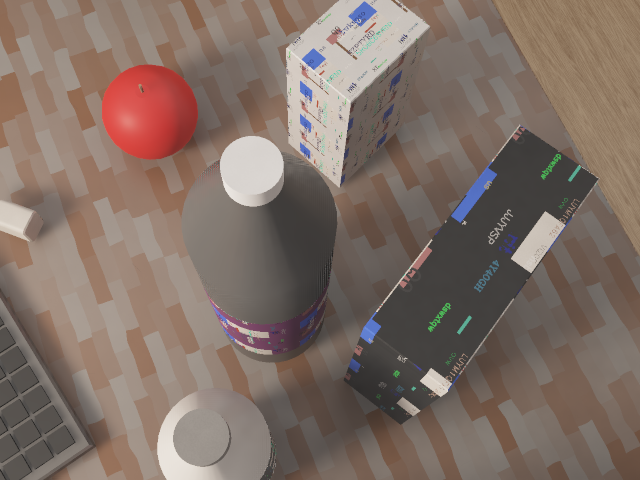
- How far back from the lens is pixel (582, 428) in cm? Answer in a sentence.
- In this image, the depth of pixel (582, 428) is roughly 65.0 cm.
- The bottle located at (213, 439) vs pixel (7, 344): is the first one nearer the camera?
- yes
- Let me know the depth of the box located at (352, 82). Use cm. Tell me briefly.
- The depth of the box located at (352, 82) is 55.9 cm.
- How far off is pixel (427, 272) from whoever took this picture in cm? Tell me briefly.
- Along the camera's viewing axis, pixel (427, 272) is 46.0 cm out.
- the depth at pixel (142, 112) in cm? Answer in a sentence.
- From where the picture was taken, pixel (142, 112) is about 64.7 cm away.
- Tell me which of pixel (165, 44) and pixel (289, 455) is more distant from the lens. Answer in a sentence.
- Out of pixel (165, 44) and pixel (289, 455), the one further from the camera is pixel (165, 44).
- If you measured straight from the bottle located at (213, 439) to the box located at (352, 82) with a ruler, what would you get in cm? Answer in a sentence.
- The segment joining the bottle located at (213, 439) and the box located at (352, 82) has a length of 26.6 cm.
- In this picture, how far from the camera is pixel (477, 341) in cm? Tell me briefly.
- Pixel (477, 341) is at a depth of 44.8 cm.
